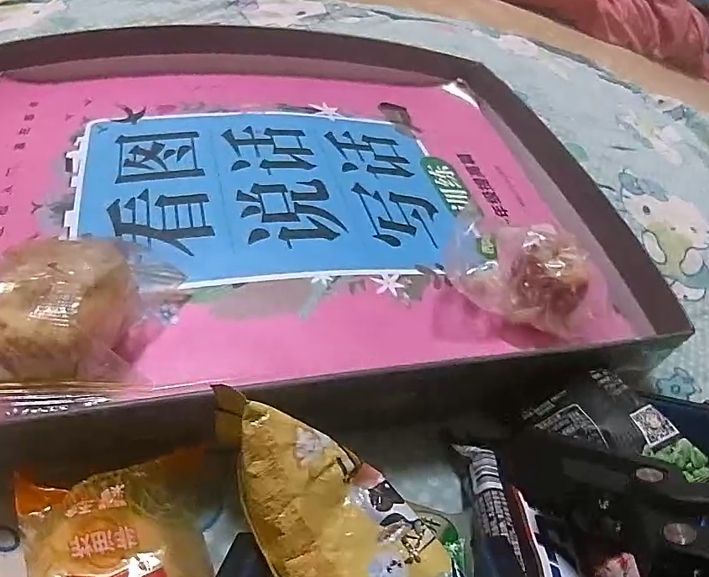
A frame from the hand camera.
The point at (181, 503) has a depth from the camera of 114 mm.
The estimated depth of the point at (652, 281) from the camera is 212 mm.
Depth-wise, of the point at (126, 410) and the point at (690, 346), the nearer is the point at (126, 410).
The point at (455, 46) appears at a camera distance of 410 mm.
Comparing the point at (318, 321) with the point at (81, 61), the object at greater depth is the point at (81, 61).
